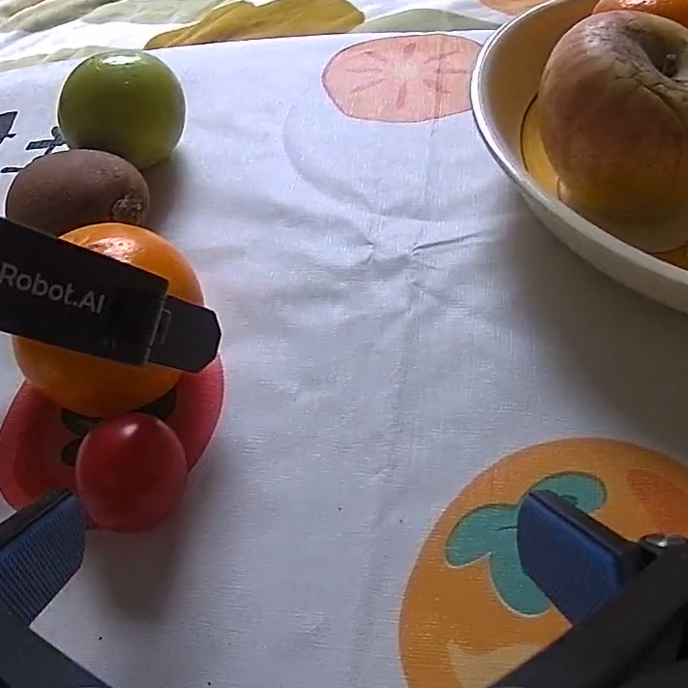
[request] As a shutter curtain closes across the frame starting from the right, which is hidden last, the large wrinkled apple at (638,104) or the red tomato at (133,472)?
[reply] the red tomato
[request] In the sentence 'the red tomato at (133,472) is ___ than the large wrinkled apple at (638,104)', which word makes the sentence true, smaller or bigger?
[reply] smaller
[request] In standard pixel coordinates, does the large wrinkled apple at (638,104) have a smaller x-coordinate than the brown kiwi at (57,193)?
[reply] no
[request] Is it a mistake to think the red tomato at (133,472) is smaller in real life than the large wrinkled apple at (638,104)?
[reply] no
